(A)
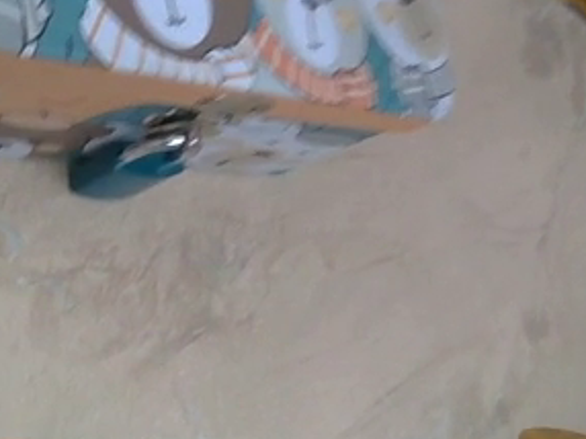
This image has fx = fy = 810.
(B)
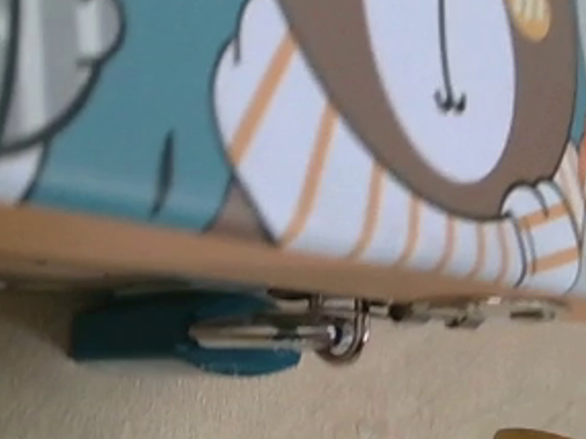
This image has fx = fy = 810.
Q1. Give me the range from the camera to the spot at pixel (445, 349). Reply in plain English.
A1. The depth of the spot at pixel (445, 349) is 19 cm.

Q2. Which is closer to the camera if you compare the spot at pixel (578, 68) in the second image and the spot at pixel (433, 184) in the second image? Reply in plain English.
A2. Between the spot at pixel (578, 68) in the second image and the spot at pixel (433, 184) in the second image, the one more in the foreground is the spot at pixel (433, 184) in the second image.

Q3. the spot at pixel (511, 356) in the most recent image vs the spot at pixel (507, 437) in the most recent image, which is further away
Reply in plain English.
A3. Looking at the spot at pixel (511, 356) in the most recent image and the spot at pixel (507, 437) in the most recent image, the one further back is the spot at pixel (511, 356) in the most recent image.

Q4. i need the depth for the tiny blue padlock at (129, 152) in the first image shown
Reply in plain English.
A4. Along the camera's viewing axis, the tiny blue padlock at (129, 152) in the first image shown is 22 cm out.

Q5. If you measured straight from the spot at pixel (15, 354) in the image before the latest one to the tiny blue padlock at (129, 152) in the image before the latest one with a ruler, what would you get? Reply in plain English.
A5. The distance from the spot at pixel (15, 354) in the image before the latest one to the tiny blue padlock at (129, 152) in the image before the latest one is 6 cm.

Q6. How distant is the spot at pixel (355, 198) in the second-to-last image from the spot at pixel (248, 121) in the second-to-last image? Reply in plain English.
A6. As the crow flies, the spot at pixel (248, 121) in the second-to-last image to the spot at pixel (355, 198) in the second-to-last image is 11 cm.

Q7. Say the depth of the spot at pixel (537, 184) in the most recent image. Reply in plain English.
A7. The distance between the lens and the spot at pixel (537, 184) in the most recent image is 8 cm.

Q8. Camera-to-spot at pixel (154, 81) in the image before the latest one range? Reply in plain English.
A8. The spot at pixel (154, 81) in the image before the latest one is at a depth of 18 cm.

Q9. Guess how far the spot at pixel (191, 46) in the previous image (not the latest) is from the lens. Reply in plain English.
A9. The spot at pixel (191, 46) in the previous image (not the latest) has a depth from the camera of 18 cm.

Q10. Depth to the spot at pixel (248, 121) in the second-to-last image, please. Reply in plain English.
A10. The spot at pixel (248, 121) in the second-to-last image sits 22 cm from the camera.

